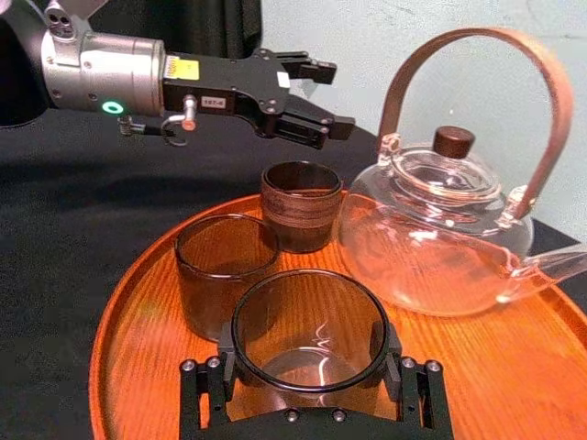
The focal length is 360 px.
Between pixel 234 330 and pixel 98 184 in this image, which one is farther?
pixel 98 184

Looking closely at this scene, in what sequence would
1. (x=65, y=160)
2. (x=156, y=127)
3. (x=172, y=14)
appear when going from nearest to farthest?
(x=156, y=127)
(x=65, y=160)
(x=172, y=14)

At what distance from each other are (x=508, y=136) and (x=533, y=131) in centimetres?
2.8

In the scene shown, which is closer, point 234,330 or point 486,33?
point 234,330

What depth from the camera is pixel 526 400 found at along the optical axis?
0.216 metres

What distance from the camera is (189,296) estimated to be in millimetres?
222

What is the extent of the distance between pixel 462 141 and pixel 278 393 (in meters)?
0.198

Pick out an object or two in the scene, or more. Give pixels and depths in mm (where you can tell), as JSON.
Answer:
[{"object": "round orange-brown wooden tray", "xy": [138, 302], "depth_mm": 258}, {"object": "glass", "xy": [310, 328]}]

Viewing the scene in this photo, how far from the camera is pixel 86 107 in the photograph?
0.273 meters

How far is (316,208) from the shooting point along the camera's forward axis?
0.961 ft

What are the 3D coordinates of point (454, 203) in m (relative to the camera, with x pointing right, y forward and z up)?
(0.107, 0.242, 0.015)

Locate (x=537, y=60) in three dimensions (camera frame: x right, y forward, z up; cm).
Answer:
(13.1, 19.4, 9.0)

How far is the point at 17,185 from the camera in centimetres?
39.0

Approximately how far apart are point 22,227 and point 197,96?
208mm

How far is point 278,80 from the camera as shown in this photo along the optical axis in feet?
0.974

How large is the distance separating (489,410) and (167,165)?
41.3 cm

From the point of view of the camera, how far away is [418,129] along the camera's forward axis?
1.766ft

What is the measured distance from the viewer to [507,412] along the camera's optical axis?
0.209 metres
